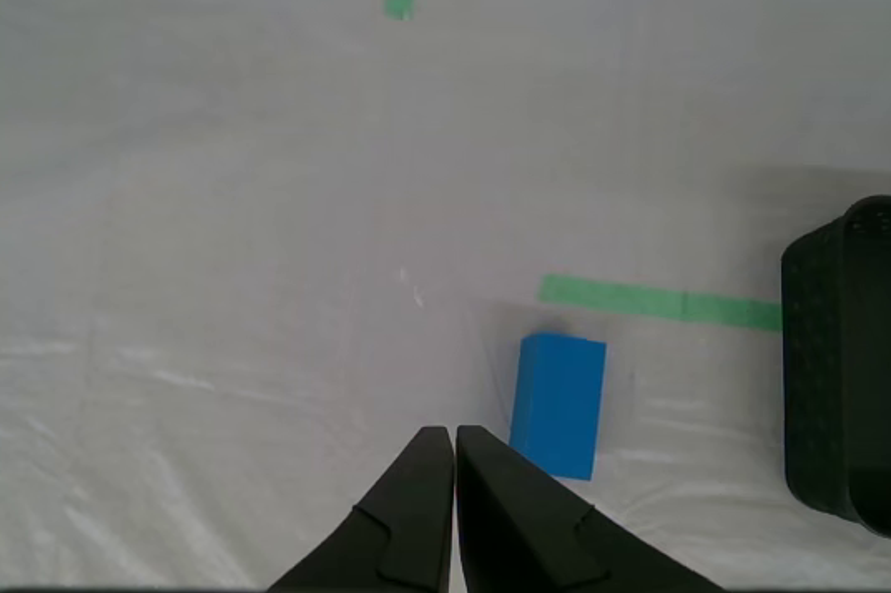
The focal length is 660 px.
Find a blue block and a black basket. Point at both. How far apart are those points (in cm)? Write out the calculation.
Blue block: pixel (561, 366), depth ≈ 37.1 cm
Black basket: pixel (836, 372), depth ≈ 36.6 cm
Difference across the image ≈ 15.6 cm
Depth difference = 37.1 − 36.6 = 0.5 cm
Distance = √(difference across the image² + depth difference²) = √(15.6² + 0.5²) = 15.6 cm
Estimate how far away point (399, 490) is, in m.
0.079
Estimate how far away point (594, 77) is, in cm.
43.0
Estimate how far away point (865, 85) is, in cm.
43.6
